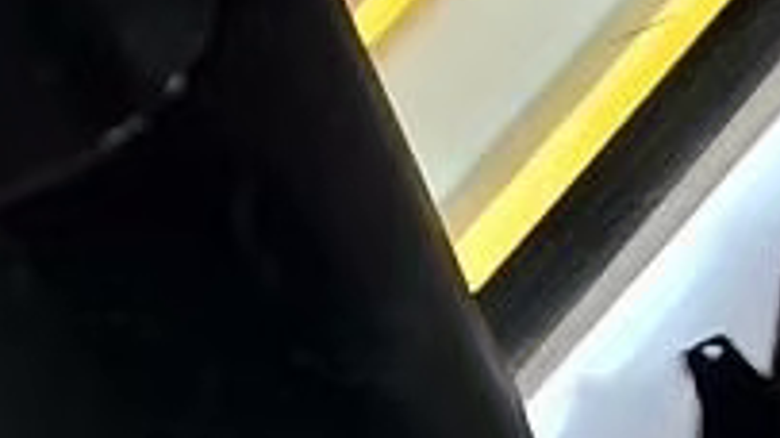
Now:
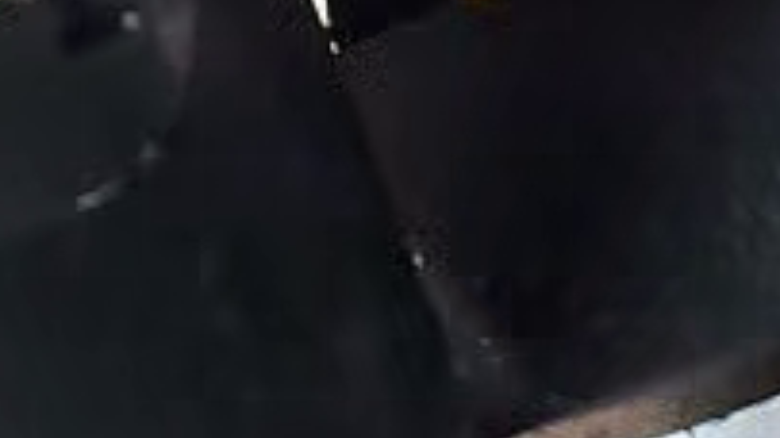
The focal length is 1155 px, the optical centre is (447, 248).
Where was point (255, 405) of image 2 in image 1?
on the gripper
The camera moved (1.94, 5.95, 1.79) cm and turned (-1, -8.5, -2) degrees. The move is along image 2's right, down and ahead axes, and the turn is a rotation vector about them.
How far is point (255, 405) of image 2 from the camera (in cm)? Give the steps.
Match in image 1: it moves with the camera, so can't triangulate
Depth ≈ 6.1 cm
